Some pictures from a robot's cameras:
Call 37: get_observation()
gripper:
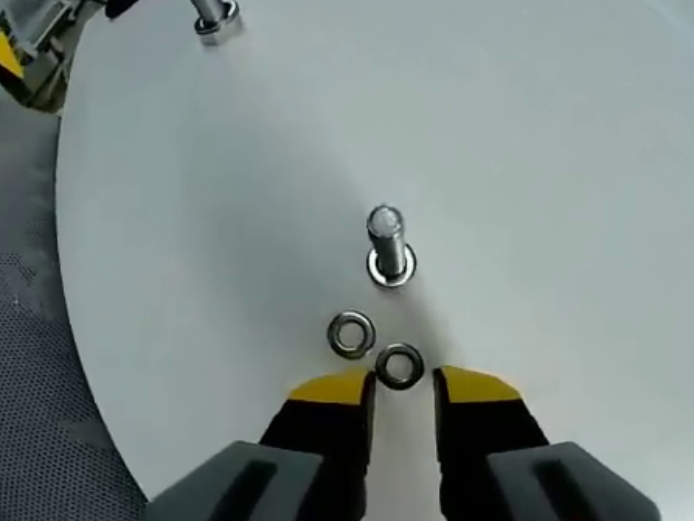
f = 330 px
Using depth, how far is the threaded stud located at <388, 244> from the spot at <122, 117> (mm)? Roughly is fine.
Roughly 241 millimetres

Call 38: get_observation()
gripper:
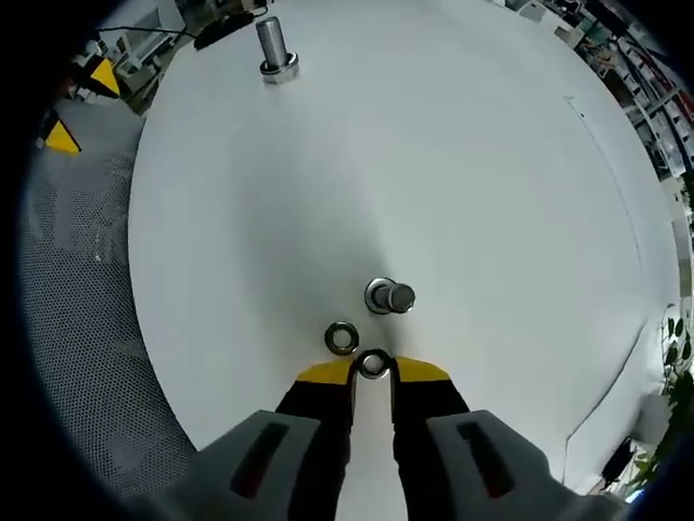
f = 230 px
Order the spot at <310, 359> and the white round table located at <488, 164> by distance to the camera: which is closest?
The spot at <310, 359>

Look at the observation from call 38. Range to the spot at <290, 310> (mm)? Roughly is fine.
Roughly 126 millimetres

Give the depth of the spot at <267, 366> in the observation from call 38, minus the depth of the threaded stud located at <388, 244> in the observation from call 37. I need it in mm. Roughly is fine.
37 millimetres

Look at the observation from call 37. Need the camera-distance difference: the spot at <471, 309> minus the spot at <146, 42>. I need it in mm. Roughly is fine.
Roughly -88 millimetres

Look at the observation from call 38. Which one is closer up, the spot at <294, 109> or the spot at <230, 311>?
The spot at <230, 311>

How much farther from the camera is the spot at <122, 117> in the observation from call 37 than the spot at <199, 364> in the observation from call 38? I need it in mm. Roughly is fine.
75 millimetres

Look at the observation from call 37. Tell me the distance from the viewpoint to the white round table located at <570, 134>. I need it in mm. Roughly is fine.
Roughly 133 millimetres

